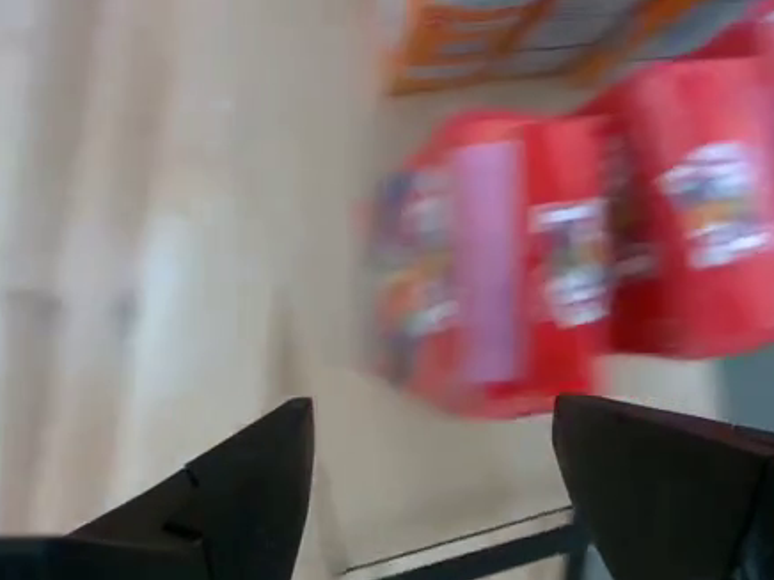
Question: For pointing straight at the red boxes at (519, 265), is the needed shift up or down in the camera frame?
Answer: Up

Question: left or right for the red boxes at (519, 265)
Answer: Right

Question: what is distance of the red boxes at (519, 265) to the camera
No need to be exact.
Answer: Around 5 in

